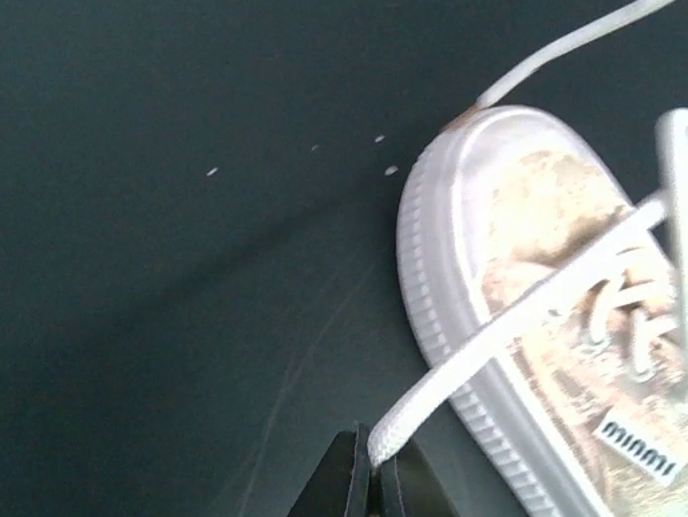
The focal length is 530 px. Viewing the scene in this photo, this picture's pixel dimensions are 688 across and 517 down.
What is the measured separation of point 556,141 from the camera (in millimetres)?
202

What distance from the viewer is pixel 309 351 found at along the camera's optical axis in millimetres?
209

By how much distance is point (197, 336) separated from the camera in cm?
20.4

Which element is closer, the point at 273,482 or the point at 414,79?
the point at 273,482

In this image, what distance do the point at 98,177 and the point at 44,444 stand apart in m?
0.10

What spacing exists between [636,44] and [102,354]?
12.82 inches

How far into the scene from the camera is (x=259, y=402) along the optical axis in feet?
0.65

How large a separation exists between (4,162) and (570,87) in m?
0.27

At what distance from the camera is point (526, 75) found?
28.0cm

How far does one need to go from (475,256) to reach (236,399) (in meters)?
0.10

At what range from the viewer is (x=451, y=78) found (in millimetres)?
270

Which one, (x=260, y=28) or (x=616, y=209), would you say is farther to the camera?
(x=260, y=28)

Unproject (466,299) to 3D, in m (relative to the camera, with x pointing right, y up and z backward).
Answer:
(0.043, -0.014, -0.183)

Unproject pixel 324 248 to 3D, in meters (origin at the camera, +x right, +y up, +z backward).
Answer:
(-0.008, 0.004, -0.225)

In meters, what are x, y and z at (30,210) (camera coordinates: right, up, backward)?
(-0.123, 0.018, -0.211)

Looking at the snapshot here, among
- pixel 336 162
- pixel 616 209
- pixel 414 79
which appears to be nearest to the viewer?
pixel 616 209

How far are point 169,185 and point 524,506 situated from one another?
194 mm

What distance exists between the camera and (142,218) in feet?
0.71

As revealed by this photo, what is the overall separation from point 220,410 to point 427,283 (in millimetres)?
91

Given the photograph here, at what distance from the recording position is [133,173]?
0.22m

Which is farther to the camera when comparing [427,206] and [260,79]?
[260,79]

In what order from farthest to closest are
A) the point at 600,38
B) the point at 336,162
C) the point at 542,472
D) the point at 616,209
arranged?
1. the point at 600,38
2. the point at 336,162
3. the point at 616,209
4. the point at 542,472

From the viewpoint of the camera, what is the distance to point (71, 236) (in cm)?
21.0
